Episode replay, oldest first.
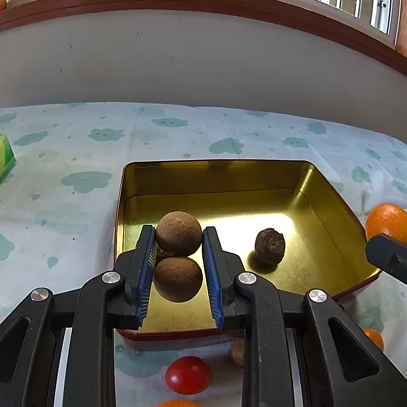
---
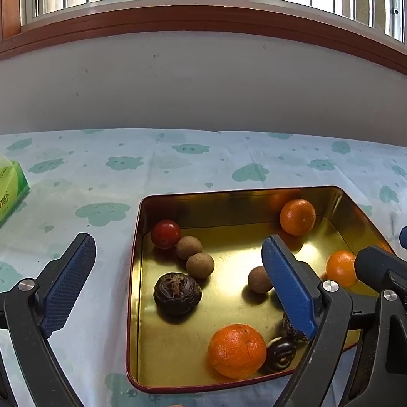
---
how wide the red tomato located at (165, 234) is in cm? about 2.7 centimetres
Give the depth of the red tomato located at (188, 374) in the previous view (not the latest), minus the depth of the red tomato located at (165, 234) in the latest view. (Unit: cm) -11.0 centimetres
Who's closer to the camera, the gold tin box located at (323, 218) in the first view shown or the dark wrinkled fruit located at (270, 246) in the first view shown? the dark wrinkled fruit
